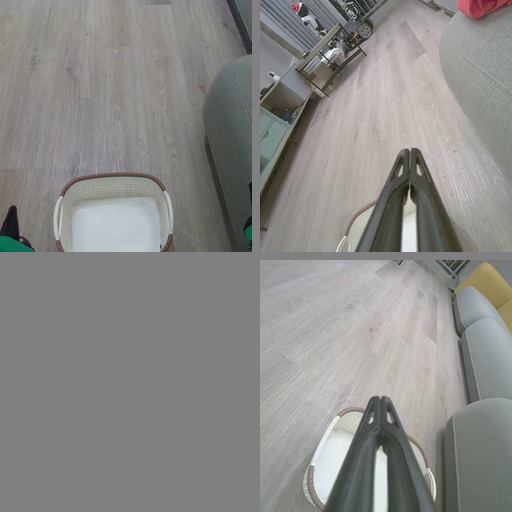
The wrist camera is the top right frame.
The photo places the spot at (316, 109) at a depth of 8.1 ft.
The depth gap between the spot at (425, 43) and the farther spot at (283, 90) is 2.8 ft.
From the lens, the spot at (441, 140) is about 2.3 ft away.
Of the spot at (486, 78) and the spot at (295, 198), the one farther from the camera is the spot at (295, 198).
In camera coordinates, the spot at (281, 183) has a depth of 5.6 ft.
